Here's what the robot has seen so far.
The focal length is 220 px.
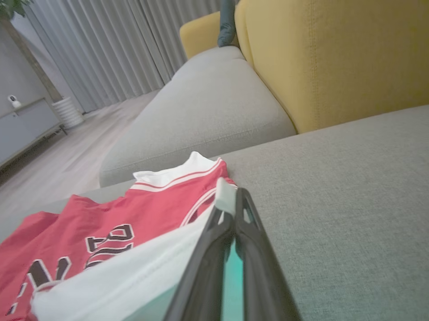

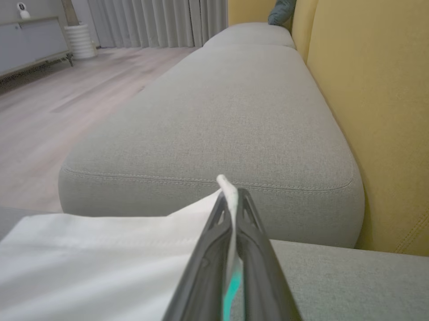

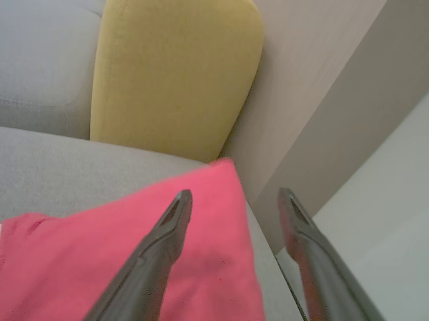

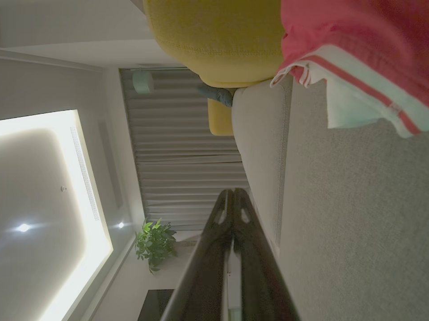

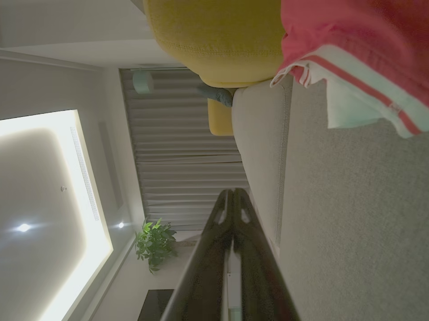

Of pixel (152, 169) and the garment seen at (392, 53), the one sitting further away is pixel (152, 169).
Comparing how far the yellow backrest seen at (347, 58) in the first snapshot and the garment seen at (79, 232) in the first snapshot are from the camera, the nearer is the garment.
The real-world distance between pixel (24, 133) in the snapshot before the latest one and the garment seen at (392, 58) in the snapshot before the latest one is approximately 2665 millimetres.
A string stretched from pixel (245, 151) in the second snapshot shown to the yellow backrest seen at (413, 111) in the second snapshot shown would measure 244 millimetres.
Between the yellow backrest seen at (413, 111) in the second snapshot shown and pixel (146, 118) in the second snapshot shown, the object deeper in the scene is pixel (146, 118) in the second snapshot shown.
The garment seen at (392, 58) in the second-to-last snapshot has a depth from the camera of 91 millimetres.
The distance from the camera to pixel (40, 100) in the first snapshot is 2699 millimetres.
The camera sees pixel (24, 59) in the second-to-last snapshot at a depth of 2101 millimetres.
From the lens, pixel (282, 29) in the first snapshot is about 516 millimetres away.
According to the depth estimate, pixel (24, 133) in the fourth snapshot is 2072 millimetres from the camera.
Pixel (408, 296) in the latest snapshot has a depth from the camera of 128 millimetres.
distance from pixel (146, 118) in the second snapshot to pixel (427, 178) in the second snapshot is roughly 496 millimetres
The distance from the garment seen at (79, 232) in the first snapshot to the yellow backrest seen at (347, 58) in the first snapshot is 504 millimetres.
